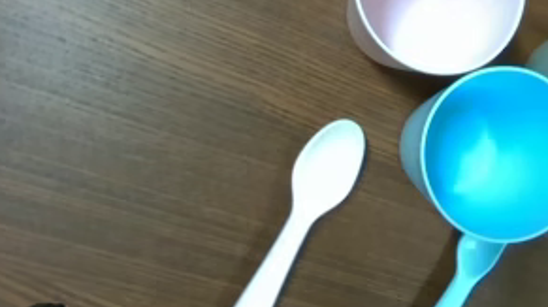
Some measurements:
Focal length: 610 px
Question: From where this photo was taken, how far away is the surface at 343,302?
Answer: I'd estimate 33.7cm.

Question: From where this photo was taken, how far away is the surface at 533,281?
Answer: I'd estimate 33.9cm.

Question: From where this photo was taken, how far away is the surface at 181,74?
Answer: I'd estimate 33.2cm.

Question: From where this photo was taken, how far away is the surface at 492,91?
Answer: I'd estimate 27.6cm.

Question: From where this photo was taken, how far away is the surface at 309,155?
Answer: I'd estimate 32.7cm.

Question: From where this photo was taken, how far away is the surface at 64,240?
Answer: I'd estimate 33.4cm.

